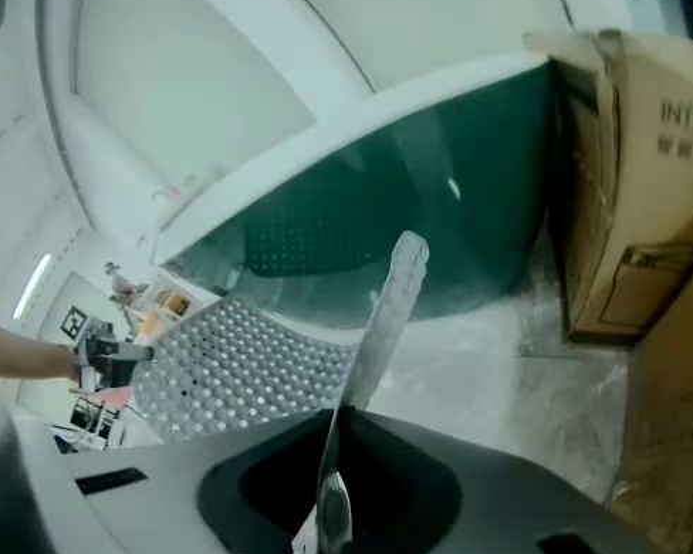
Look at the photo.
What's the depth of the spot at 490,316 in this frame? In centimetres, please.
About 50.0 cm
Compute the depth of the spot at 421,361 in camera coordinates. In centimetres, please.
About 53.3 cm
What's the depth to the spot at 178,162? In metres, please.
About 1.356 m
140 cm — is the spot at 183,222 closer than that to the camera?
Yes
